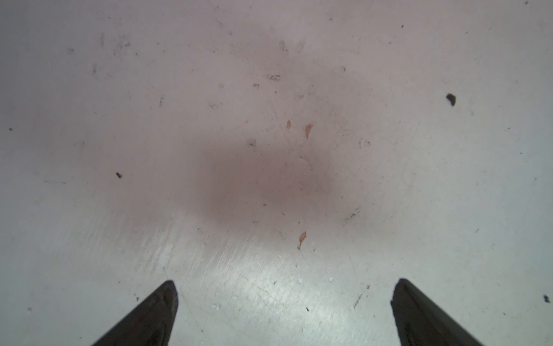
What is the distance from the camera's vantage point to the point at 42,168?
0.119 metres

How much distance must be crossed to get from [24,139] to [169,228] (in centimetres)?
8.3

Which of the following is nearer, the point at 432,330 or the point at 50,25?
the point at 432,330

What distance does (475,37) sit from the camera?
14.1 centimetres

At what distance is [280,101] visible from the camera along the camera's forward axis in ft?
0.428

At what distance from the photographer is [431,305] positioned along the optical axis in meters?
0.076

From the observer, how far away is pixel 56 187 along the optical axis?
0.121 metres

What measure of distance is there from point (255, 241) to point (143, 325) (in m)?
0.067

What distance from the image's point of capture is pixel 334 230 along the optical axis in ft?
0.461

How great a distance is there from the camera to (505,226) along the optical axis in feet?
0.511

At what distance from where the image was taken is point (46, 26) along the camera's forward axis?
114 mm

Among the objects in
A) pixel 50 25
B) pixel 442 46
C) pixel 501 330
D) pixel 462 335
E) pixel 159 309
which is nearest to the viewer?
pixel 462 335

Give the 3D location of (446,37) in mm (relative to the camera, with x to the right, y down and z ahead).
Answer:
(111, -83, 139)

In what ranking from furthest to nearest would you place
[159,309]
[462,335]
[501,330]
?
[501,330], [159,309], [462,335]

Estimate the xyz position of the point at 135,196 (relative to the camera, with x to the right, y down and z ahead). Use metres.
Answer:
(-0.078, 0.012, 0.125)

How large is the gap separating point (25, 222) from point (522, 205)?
12.42 inches

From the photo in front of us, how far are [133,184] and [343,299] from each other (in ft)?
0.473

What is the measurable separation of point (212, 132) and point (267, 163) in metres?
0.036

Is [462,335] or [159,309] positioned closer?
[462,335]

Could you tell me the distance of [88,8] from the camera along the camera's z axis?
116mm

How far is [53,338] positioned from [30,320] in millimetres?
15

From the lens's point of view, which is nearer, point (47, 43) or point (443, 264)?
point (47, 43)

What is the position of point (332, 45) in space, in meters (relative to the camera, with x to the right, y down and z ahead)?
(0.034, -0.072, 0.131)
